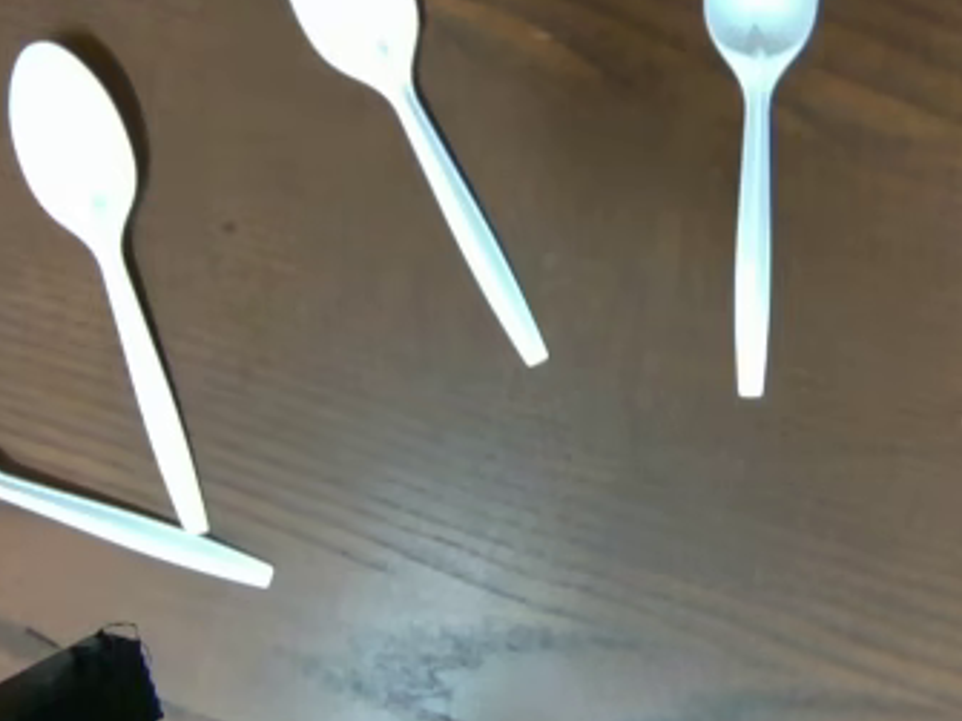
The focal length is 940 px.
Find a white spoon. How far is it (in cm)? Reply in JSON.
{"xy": [70, 139], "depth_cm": 30.6}
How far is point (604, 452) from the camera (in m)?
0.318
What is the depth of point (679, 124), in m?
0.313
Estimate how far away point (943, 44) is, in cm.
31.1
